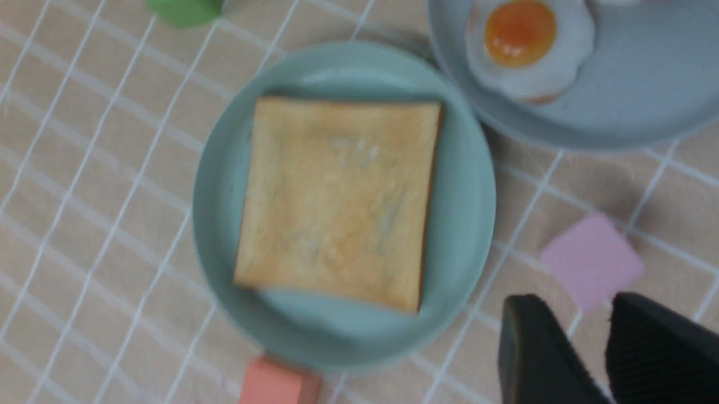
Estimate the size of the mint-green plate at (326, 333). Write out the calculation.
Actual span ~ 19.2 cm
Edges: (338, 43), (350, 369)
Span in the image = sqrt((350 - 338)**2 + (369 - 43)**2) = 326 px
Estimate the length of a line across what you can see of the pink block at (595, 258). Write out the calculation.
Actual span ~ 3.6 cm
Edges: (562, 286), (622, 237)
Span in the image = sqrt((622 - 562)**2 + (286 - 237)**2) = 77 px
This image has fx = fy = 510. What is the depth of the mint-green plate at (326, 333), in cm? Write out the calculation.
Depth = focal length * actual span / span in the image = 510 * 19.2 / 326 = 30.0 cm
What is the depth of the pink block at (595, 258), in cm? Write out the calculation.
Depth = focal length * actual span / span in the image = 510 * 3.6 / 77 = 23.8 cm
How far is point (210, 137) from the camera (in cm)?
32.5
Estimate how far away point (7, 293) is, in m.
0.385
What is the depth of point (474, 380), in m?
0.287
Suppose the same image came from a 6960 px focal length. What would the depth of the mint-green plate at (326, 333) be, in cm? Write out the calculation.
Depth = focal length * actual span / span in the image = 6960 * 19.2 / 326 = 409.9 cm
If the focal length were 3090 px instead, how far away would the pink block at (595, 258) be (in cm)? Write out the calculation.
Depth = focal length * actual span / span in the image = 3090 * 3.6 / 77 = 144.5 cm
